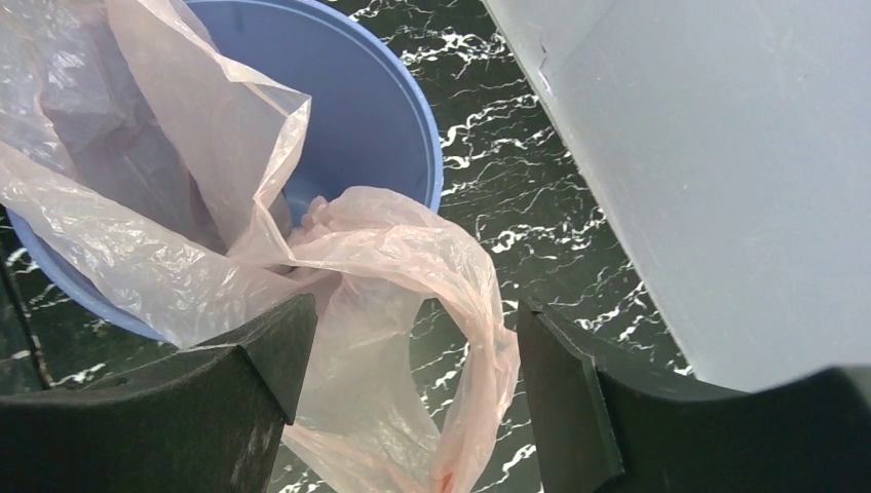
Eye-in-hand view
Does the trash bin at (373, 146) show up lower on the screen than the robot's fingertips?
No.
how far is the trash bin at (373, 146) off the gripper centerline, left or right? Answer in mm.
It comes to 43 mm left.
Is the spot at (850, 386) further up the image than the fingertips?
No.
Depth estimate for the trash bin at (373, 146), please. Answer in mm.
Looks like 379 mm.
